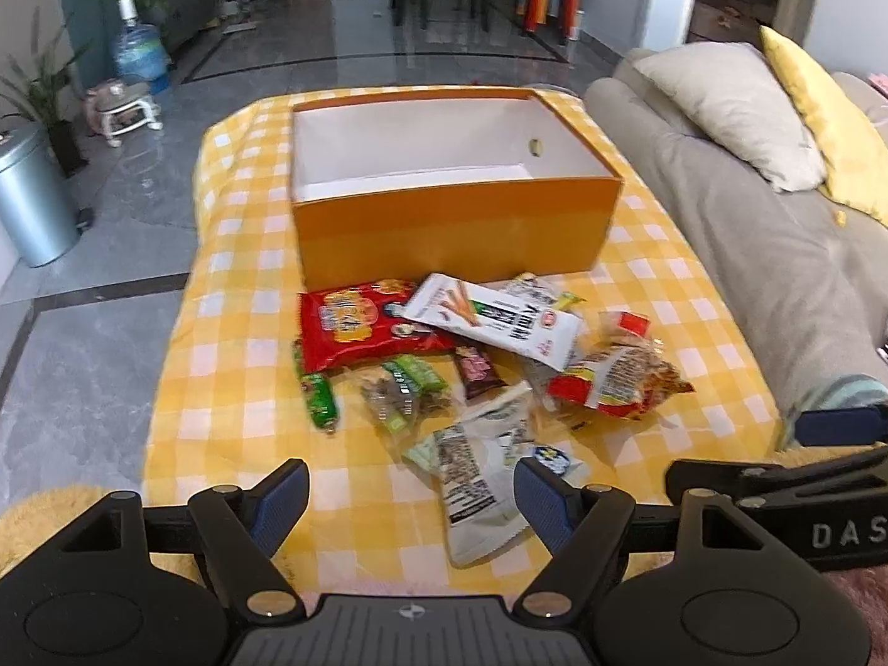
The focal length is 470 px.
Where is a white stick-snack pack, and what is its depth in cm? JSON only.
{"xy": [496, 319], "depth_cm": 37.0}
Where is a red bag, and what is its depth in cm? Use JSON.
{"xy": [358, 325], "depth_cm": 37.8}
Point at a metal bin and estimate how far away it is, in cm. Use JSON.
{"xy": [29, 200], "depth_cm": 93.7}
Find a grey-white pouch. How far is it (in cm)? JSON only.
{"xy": [478, 470], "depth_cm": 27.5}
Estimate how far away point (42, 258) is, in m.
1.072
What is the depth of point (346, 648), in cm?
5.2
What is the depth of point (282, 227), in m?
0.500
